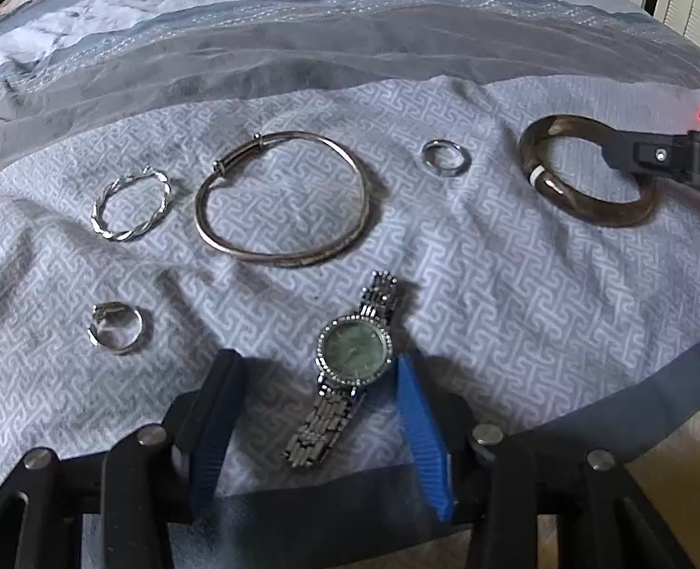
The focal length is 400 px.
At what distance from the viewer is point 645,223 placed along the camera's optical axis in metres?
0.15

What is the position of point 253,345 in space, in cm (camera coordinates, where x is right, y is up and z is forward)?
(-2.8, -1.8, 11.6)

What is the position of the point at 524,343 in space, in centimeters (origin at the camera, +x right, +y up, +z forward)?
(5.6, -1.9, 11.9)

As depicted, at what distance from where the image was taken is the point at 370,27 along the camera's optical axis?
0.26m

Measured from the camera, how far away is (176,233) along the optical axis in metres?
0.14

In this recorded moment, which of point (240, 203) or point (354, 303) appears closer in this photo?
point (354, 303)

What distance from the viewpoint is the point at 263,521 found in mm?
87

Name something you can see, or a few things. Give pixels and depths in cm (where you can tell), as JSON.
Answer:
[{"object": "silver watch", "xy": [349, 360], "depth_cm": 11.5}, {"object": "small ring", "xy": [116, 328]}, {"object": "large silver bangle", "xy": [280, 201]}, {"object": "twisted silver ring", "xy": [130, 204]}]

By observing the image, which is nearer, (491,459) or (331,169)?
(491,459)

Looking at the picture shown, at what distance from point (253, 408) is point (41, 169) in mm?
173

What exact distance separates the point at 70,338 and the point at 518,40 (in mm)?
346

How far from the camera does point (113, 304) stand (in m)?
0.12

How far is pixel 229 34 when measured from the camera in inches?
9.99

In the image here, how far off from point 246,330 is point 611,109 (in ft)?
0.82

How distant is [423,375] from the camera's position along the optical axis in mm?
102

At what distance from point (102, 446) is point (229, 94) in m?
0.17

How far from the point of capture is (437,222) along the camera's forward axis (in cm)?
14.6

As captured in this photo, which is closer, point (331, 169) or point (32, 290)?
point (32, 290)
